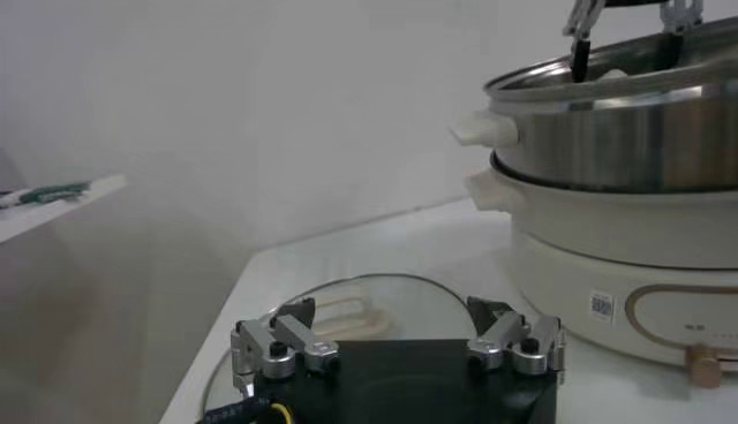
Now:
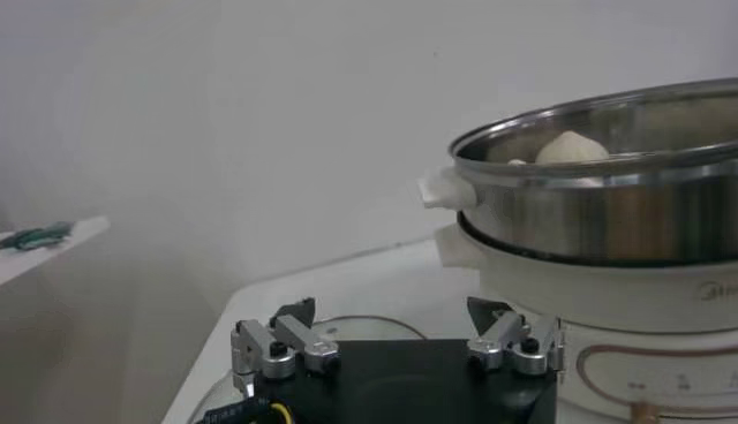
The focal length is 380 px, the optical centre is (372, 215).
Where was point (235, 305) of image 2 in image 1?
[254, 271]
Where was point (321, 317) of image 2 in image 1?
[342, 276]
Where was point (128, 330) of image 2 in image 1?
[148, 293]
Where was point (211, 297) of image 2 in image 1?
[229, 262]
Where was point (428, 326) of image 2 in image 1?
[454, 282]
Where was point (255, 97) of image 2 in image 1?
[272, 52]
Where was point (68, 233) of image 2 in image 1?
[87, 188]
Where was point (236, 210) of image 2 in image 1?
[254, 172]
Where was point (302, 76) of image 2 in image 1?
[320, 30]
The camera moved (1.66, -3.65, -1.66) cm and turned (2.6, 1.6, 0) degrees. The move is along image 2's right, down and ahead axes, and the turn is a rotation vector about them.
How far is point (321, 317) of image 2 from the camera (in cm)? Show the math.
Same point in image 1: (342, 276)
Lens distortion: small
Corrected for the turn = (342, 276) rotated by (-2.6, -1.6, 0) degrees = (331, 294)
Shift in y = 294 - 317 = -23 px
Pixels from centre = 294 - 215 = 79 px
Depth = (focal length · move down - pixels from centre · move ahead) / shift = (380 · (-3.65) - 79 · (-1.66)) / (-23) = (-1387 - (-131.14)) / (-23) = -1255.86 / (-23) = 54.6 cm
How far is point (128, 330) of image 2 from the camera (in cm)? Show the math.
Same point in image 1: (148, 293)
Lens distortion: small
Corrected for the turn = (148, 293) rotated by (-2.6, -1.6, 0) degrees = (131, 313)
Shift in y = 313 - 330 = -17 px
Pixels from centre = 313 - 215 = 98 px
Depth = (focal length · move down - pixels from centre · move ahead) / shift = (380 · (-3.65) - 98 · (-1.66)) / (-17) = (-1387 - (-162.68)) / (-17) = -1224.32 / (-17) = 72.0 cm
